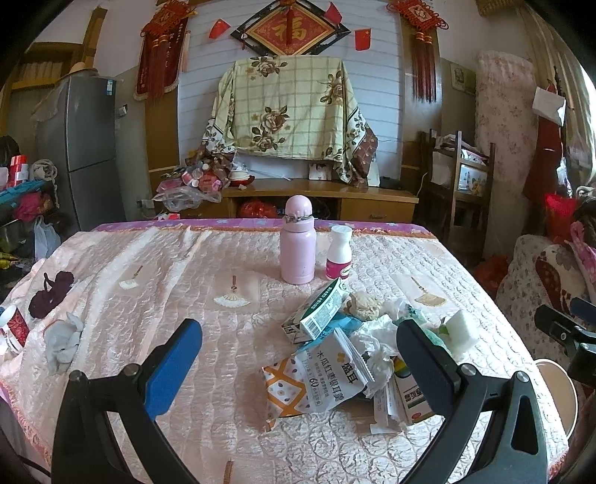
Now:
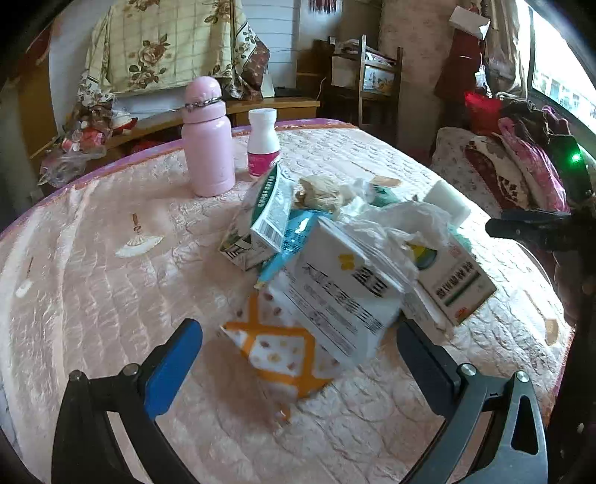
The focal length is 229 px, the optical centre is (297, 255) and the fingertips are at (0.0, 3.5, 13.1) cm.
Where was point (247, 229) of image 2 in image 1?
[299, 320]
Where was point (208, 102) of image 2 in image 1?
[300, 219]
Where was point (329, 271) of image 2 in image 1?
[330, 359]
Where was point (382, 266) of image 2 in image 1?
[359, 367]
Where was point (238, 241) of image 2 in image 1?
[292, 325]
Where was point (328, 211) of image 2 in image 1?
[363, 320]
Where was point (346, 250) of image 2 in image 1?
[342, 351]
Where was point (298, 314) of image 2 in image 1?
[305, 376]
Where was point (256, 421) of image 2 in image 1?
[255, 423]
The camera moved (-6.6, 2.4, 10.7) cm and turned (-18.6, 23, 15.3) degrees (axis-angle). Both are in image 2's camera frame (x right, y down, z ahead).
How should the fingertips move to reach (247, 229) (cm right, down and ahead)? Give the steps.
Match in image 1: (299, 320)
Lens distortion: small
Corrected for the turn = (299, 320) rotated by (18.6, -23, -15.3) degrees = (212, 256)
Parallax in x = 212 − 247 = -35 px
Pixels from centre = 212 − 297 = -85 px
Depth = (focal length × move right − pixels from centre × move ahead) / parallax = (229 × (-6.6) − (-85) × 10.7) / (-35) = (-1511.4 − (-909.5)) / (-35) = -601.9 / (-35) = 17.2 cm
Right of the camera = (x − centre x) × depth / focal length = (247 − 297) × 17.2 / 229 = -3.8 cm
Down from the camera = (y − centre y) × depth / focal length = (229 − 255) × 17.2 / 229 = -2.0 cm
From the fingertips = (right, down, depth) − fingertips = (-3.8, -2.0, 17.2) − (0.0, 3.5, 13.1) = (-3.8, -5.5, 4.1) cm
Would the fingertips close on that exact spot? no
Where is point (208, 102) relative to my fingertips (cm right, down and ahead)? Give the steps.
Match in image 1: (300, 219)
Lens distortion: too large to triangulate
Depth ≈ 21.2 cm
Right of the camera ≈ -10.6 cm
Down from the camera ≈ -18.2 cm
From the fingertips = (right, down, depth) − fingertips = (-10.6, -18.2, 21.2) − (0.0, 3.5, 13.1) = (-10.6, -21.7, 8.1) cm
Would the fingertips close on that exact spot? no
